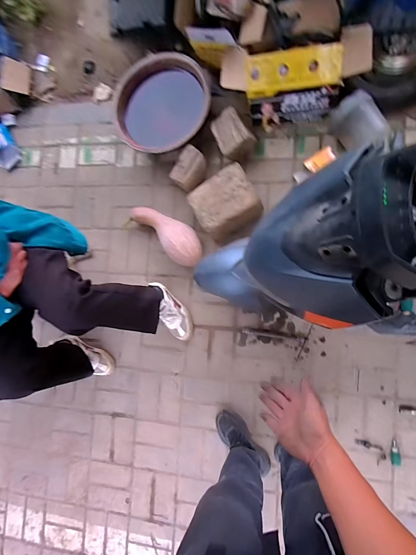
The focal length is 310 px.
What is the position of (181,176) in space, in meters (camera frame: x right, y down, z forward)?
(-0.099, -0.385, 1.229)

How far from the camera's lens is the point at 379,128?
1058mm

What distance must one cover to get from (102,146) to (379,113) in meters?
1.115

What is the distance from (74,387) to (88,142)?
1.083 metres

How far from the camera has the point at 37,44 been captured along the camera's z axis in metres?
1.602

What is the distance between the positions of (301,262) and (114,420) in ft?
3.784

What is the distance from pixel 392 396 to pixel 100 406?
1.143 m

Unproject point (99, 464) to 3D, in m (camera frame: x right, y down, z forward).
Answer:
(-0.446, 0.775, 1.244)

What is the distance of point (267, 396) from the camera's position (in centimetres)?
53.5

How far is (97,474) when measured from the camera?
124.2 centimetres

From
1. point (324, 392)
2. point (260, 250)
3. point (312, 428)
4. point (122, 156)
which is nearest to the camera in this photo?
point (312, 428)

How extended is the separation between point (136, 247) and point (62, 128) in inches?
25.96

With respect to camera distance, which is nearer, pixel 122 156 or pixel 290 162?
pixel 290 162

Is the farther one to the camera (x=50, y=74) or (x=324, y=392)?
(x=50, y=74)

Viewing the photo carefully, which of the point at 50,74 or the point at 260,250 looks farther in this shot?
the point at 50,74

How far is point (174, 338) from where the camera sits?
1264mm

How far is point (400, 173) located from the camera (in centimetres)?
31.0

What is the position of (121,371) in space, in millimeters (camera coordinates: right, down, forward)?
(-361, 402, 1292)

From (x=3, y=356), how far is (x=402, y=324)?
3.774ft

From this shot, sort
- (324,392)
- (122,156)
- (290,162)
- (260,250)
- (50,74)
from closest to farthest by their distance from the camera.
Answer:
(260,250)
(324,392)
(290,162)
(122,156)
(50,74)

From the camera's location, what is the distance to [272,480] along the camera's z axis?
1076mm

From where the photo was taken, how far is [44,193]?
1.491 m

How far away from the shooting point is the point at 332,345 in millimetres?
1115
